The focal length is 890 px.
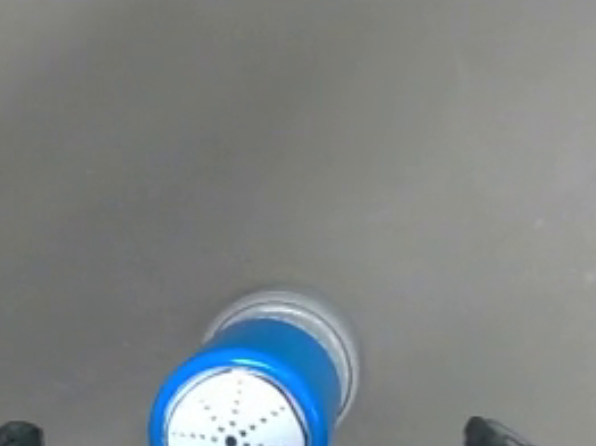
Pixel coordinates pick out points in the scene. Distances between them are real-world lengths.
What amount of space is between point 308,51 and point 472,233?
1.96 inches

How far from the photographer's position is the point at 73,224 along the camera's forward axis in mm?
193

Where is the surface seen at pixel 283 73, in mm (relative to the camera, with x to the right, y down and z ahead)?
(-3, -30, 187)

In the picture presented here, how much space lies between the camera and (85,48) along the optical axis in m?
0.190

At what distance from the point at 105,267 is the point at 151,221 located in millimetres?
14

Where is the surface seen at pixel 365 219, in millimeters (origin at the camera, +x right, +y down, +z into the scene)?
(14, 0, 187)

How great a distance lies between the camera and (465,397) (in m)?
0.188

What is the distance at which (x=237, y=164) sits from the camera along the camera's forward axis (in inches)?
7.43

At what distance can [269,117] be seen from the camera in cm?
18.8

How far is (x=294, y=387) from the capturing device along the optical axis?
12.6 centimetres

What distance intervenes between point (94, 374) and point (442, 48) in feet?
0.332

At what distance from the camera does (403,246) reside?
187mm

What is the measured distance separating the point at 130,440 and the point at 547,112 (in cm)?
11.2

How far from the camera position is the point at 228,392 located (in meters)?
0.127

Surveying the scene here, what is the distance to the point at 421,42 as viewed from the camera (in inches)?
7.24

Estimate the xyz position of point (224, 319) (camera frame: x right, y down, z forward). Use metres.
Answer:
(-0.016, 0.021, 0.190)
